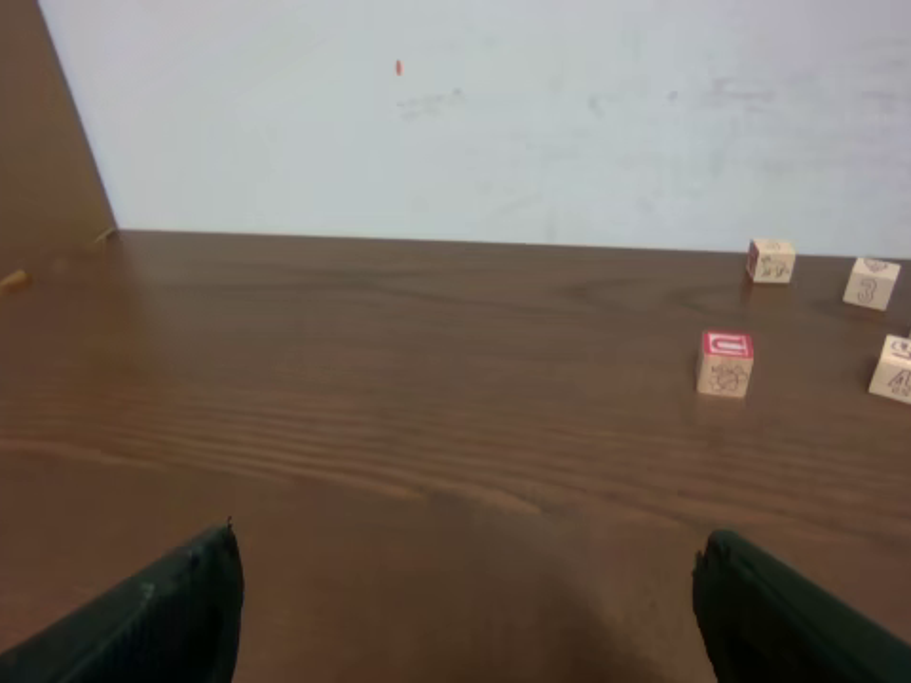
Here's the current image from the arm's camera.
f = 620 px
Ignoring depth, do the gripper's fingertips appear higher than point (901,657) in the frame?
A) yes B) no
A)
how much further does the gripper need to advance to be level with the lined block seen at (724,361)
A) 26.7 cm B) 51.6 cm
A)
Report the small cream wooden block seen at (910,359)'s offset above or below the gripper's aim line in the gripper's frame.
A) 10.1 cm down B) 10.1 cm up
A)
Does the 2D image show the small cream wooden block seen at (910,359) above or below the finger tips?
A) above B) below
A)
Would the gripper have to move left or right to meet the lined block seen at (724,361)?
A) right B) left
A)
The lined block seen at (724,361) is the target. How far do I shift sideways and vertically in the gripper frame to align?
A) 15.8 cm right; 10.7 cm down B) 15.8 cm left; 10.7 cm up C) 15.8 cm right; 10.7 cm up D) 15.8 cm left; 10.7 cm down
A)
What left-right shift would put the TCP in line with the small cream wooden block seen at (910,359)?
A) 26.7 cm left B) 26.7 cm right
B)
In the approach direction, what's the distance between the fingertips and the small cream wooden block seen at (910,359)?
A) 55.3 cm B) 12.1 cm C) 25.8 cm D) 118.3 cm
C)
